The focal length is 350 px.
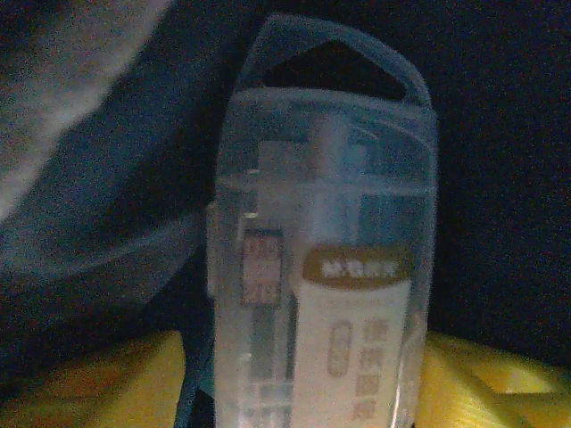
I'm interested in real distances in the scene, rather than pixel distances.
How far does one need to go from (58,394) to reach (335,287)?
0.055 metres

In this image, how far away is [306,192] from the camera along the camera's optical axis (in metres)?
0.074

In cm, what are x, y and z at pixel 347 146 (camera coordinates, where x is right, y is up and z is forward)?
(1.3, 1.5, 7.6)

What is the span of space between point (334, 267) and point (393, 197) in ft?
0.071

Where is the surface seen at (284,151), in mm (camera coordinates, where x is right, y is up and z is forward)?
(-1, 15, 77)

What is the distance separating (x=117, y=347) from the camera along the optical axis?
0.079m

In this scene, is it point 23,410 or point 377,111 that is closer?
point 23,410

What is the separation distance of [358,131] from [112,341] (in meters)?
0.077

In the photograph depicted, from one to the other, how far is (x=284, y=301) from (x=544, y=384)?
50 mm

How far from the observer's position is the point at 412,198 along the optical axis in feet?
0.265

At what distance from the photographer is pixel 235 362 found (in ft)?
0.257

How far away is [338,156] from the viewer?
75 millimetres

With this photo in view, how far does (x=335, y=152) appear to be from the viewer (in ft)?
0.247

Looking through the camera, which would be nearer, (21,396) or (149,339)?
(21,396)

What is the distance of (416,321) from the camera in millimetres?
79

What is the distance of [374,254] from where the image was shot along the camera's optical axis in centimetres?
7.5

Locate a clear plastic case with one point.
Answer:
(326, 224)
